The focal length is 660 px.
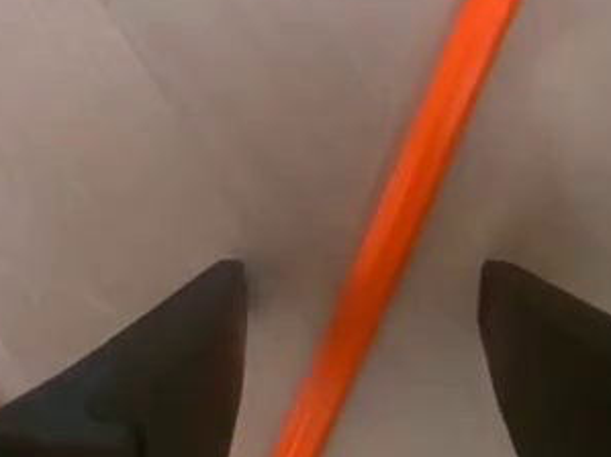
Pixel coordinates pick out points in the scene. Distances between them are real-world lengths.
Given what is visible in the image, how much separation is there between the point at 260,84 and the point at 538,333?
5.2 cm

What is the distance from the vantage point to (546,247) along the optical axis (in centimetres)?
10.2

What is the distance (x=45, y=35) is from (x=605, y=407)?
88mm

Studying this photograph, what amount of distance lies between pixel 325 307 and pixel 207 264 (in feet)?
0.065

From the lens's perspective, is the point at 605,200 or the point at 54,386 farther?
the point at 605,200

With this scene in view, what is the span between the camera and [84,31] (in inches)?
3.76

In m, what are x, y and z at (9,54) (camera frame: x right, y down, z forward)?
(-0.044, -0.026, 0.097)

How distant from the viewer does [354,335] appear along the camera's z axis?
0.105m

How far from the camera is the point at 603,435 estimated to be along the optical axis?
73mm

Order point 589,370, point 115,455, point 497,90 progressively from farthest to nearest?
point 497,90 → point 589,370 → point 115,455

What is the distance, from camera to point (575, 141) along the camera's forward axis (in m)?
0.098

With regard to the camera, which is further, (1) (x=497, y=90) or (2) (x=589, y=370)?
(1) (x=497, y=90)

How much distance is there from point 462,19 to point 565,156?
0.085 feet

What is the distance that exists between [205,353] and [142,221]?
1.44 inches

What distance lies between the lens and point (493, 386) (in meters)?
0.102

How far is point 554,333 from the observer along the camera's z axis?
8.2 cm

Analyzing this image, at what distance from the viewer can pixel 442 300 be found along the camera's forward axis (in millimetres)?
105

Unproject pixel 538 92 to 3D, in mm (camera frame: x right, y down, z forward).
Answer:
(34, -20, 96)

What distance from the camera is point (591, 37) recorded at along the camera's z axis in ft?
0.308

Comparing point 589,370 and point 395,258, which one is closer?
point 589,370

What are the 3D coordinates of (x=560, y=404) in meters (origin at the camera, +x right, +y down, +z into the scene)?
(0.031, 0.021, 0.082)

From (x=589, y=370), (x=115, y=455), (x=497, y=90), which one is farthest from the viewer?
(x=497, y=90)

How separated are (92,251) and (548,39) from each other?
7.6 centimetres
